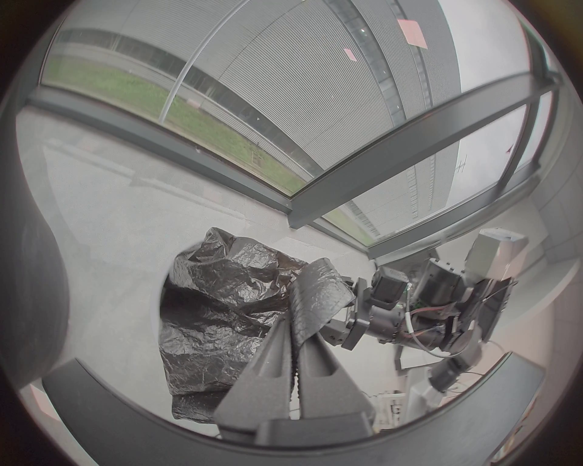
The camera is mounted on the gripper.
**Could you estimate how far point (378, 229) is from the camera? Use a full sentence.**
From the viewpoint of this photo, point (378, 229) is 146.7 cm away.

**Where along the depth axis is point (313, 219), counting from the camera? Use a full sentence.**
Looking through the camera, point (313, 219) is about 78.4 cm away.

**Need depth of point (351, 113) from the camera. Use a full sentence.**
In this image, the depth of point (351, 113) is roughly 47.8 cm.

**What's the depth to point (311, 136)? Use a full sentence.**
Judging by eye, point (311, 136) is 55.3 cm from the camera.

**Identify whichever of point (244, 113) and point (360, 261) lies farther from the camera. Use a full sentence.**
Out of point (244, 113) and point (360, 261), the one further from the camera is point (360, 261).

**Measure how far point (378, 229) and point (351, 113) are from each other. Use a full sentence.**
A string stretched from point (378, 229) to point (351, 113) would measure 125.3 cm.

